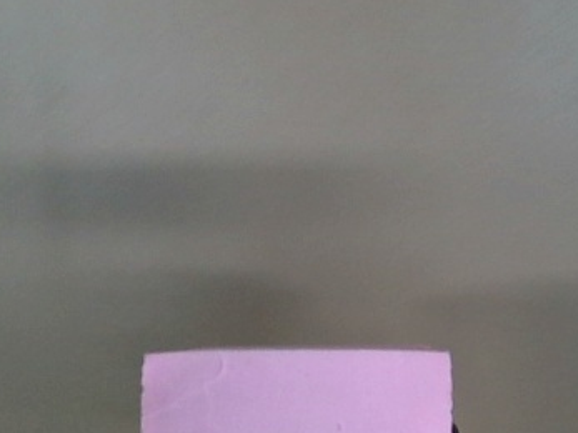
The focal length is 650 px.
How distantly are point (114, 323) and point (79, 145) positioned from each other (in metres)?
0.084

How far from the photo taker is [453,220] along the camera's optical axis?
0.268m

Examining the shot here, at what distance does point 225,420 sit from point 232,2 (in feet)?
0.637

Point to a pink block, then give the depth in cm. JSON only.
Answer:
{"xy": [298, 418], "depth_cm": 13.4}

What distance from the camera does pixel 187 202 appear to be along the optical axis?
294 millimetres

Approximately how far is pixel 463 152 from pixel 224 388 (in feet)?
0.545

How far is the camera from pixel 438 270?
10.73 inches

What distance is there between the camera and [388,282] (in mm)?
278

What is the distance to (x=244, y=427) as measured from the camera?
5.28 inches

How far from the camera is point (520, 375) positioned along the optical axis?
0.271 meters

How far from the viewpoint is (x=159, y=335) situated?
1.006ft

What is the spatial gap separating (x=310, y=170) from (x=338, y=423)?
15.9 centimetres

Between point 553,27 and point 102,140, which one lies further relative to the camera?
point 102,140

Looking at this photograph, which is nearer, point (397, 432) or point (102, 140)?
point (397, 432)

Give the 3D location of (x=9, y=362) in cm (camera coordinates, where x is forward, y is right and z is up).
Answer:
(32.6, -13.5, -7.1)

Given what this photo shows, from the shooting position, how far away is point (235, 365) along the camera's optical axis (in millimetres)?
136

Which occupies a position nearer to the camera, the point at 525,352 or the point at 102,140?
the point at 525,352

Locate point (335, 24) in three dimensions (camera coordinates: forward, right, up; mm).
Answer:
(267, 20, 80)
